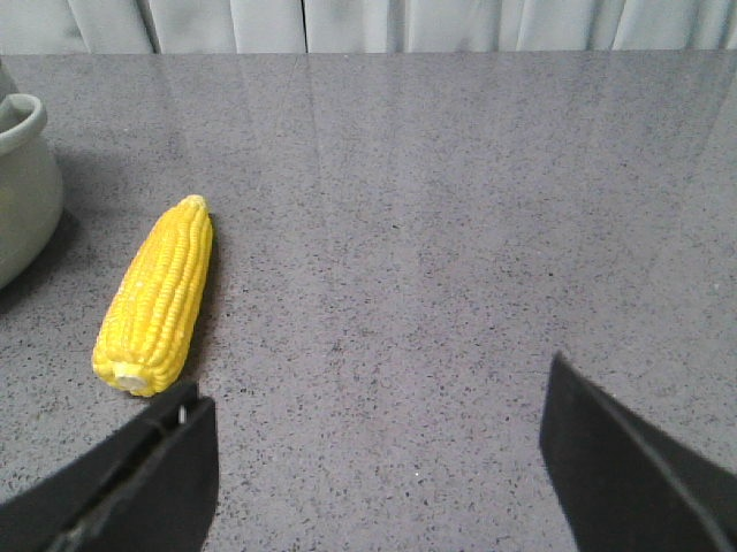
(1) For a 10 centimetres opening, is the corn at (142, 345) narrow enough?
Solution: yep
